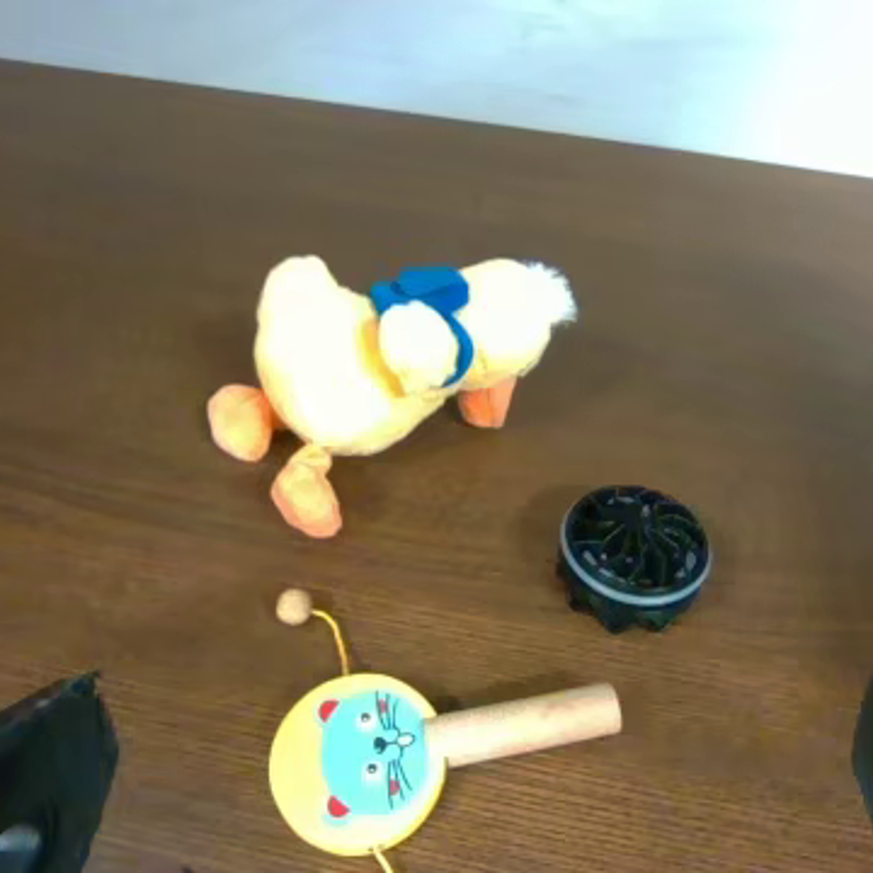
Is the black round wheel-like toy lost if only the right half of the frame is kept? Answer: no
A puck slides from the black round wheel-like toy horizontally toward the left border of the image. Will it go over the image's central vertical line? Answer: yes
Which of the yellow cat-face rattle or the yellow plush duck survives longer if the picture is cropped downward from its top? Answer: the yellow cat-face rattle
